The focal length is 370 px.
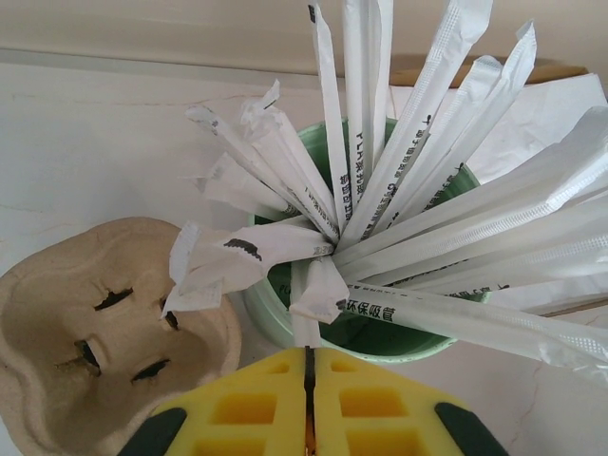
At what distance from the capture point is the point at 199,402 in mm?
65

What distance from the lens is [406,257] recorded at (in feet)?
0.560

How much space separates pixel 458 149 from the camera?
0.156 metres

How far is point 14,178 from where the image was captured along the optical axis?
28.0 cm

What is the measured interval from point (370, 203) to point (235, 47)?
0.778 ft

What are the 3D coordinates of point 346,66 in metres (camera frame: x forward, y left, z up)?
(0.136, -0.015, 0.059)

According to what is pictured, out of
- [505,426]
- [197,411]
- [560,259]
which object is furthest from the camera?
[505,426]

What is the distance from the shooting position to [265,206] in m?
0.152

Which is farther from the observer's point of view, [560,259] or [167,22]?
[167,22]

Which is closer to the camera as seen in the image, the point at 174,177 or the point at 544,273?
the point at 544,273

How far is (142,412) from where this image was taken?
6.71 inches

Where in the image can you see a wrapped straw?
(304, 318)

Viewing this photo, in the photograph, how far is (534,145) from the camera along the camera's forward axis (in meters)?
0.312

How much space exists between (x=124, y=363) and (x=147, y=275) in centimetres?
5.0

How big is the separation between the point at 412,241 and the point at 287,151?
0.244 feet

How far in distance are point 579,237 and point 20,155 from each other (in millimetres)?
356

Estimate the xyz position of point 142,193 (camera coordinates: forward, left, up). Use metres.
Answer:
(0.293, 0.128, 0.027)

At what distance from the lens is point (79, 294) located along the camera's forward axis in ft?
0.638

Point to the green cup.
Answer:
(399, 336)
